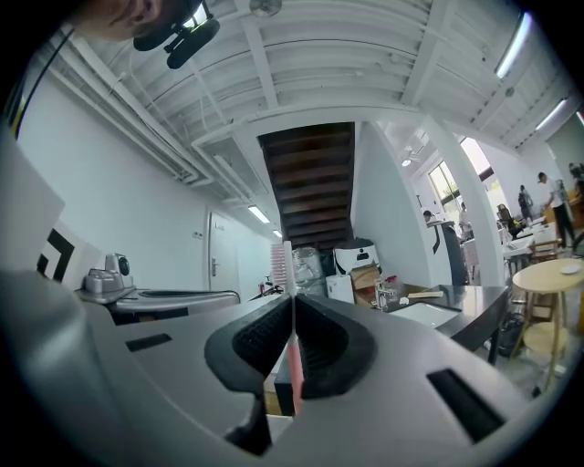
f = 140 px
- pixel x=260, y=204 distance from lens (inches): 141
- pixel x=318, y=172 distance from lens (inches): 79
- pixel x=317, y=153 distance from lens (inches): 71
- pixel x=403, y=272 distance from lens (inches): 48
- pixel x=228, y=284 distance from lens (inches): 110
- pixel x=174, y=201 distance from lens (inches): 68
